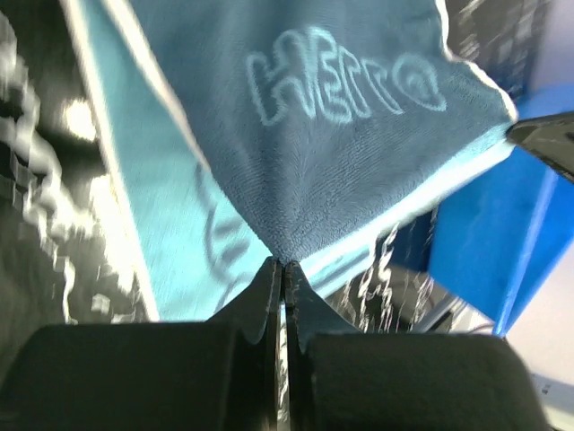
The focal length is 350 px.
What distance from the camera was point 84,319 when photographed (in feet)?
0.684

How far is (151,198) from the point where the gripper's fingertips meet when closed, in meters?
0.107

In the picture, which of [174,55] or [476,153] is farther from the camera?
[476,153]

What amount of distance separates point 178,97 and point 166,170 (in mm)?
45

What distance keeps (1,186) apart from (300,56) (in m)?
0.177

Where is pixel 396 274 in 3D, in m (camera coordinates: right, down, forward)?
(0.151, 0.077, 0.485)

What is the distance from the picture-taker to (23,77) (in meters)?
0.153

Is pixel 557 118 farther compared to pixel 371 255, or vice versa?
pixel 371 255

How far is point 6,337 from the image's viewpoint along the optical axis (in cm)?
18.3

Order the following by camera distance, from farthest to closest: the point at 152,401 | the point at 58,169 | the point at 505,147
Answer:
the point at 505,147, the point at 58,169, the point at 152,401

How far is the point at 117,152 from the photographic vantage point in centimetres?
18.9

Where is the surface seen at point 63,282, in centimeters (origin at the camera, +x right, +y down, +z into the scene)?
(-12.6, 3.5, 19.3)

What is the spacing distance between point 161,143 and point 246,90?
59 millimetres

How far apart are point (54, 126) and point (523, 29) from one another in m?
0.600

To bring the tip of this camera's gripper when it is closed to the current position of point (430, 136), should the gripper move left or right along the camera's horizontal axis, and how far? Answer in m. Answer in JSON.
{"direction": "right", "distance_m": 0.096}

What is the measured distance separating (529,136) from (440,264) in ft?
0.967

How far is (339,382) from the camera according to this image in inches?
1.23

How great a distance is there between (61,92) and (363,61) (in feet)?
0.631

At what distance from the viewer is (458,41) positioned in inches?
15.32

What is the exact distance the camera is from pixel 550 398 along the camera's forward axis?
765mm

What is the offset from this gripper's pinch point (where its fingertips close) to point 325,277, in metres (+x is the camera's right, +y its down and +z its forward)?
(0.040, 0.042, 0.217)

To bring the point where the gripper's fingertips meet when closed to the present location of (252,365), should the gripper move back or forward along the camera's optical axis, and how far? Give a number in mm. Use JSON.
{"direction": "back", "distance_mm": 102}

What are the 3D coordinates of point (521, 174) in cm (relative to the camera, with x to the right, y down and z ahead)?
(25.0, -4.7, 37.1)

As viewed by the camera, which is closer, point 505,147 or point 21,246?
point 21,246

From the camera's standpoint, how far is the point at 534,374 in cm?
85.6

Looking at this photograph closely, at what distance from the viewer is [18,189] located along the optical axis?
165mm

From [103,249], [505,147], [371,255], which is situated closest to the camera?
[103,249]
